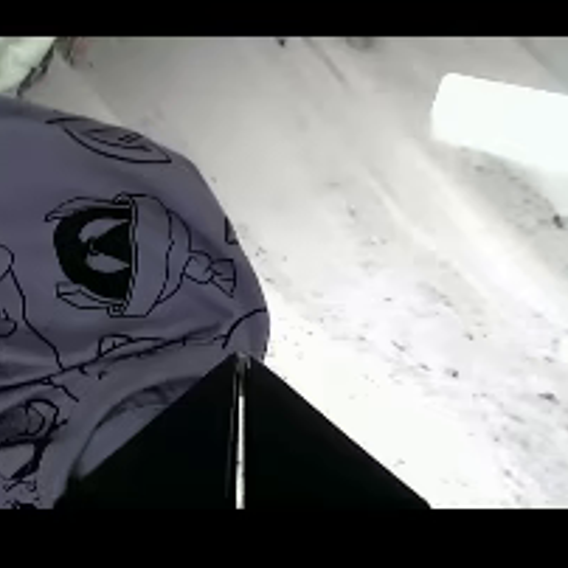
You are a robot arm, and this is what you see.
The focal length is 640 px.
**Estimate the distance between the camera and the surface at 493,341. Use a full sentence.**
From the lens, the surface at 493,341 is about 0.397 meters away.

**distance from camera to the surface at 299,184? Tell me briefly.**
The surface at 299,184 sits 0.436 meters from the camera.

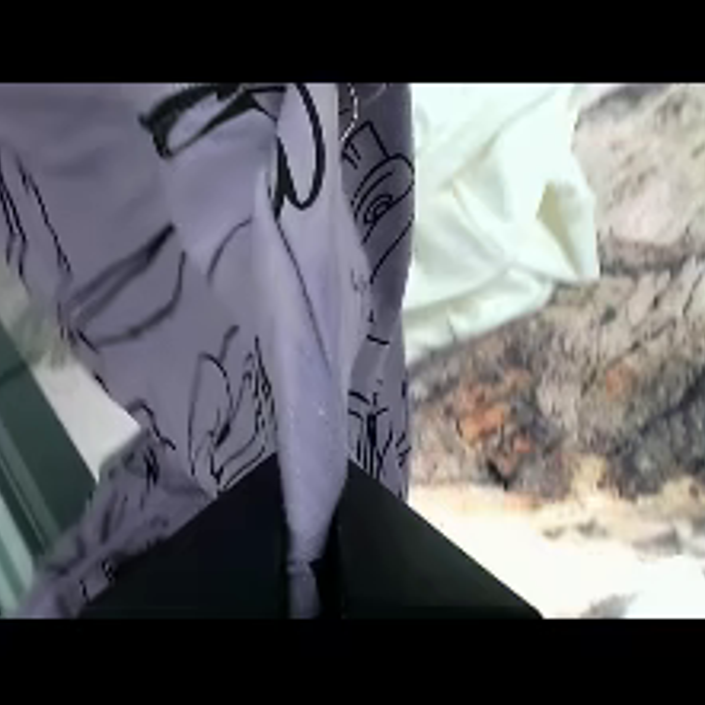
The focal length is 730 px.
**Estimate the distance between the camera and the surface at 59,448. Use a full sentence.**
From the lens, the surface at 59,448 is about 0.589 meters away.

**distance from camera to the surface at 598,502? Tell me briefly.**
The surface at 598,502 sits 0.517 meters from the camera.

